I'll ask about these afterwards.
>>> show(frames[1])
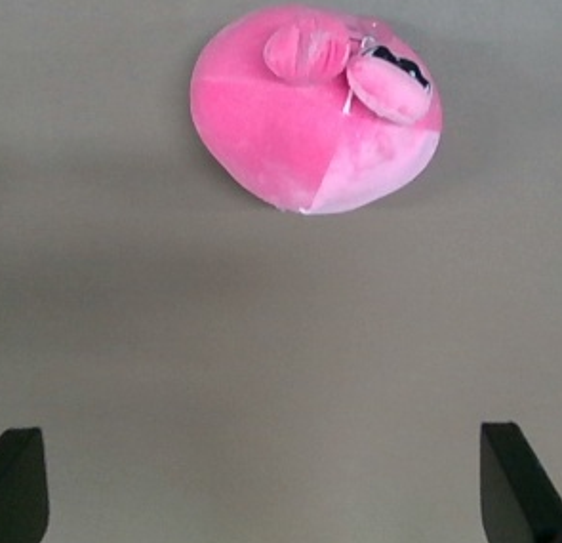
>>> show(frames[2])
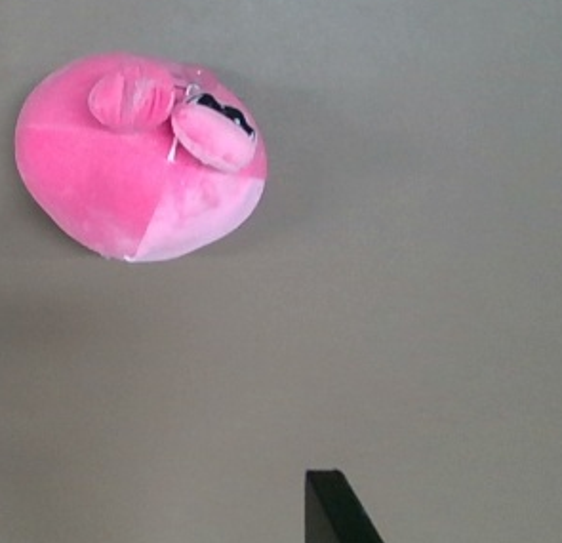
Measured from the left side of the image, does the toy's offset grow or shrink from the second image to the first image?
grow
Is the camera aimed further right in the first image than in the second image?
no
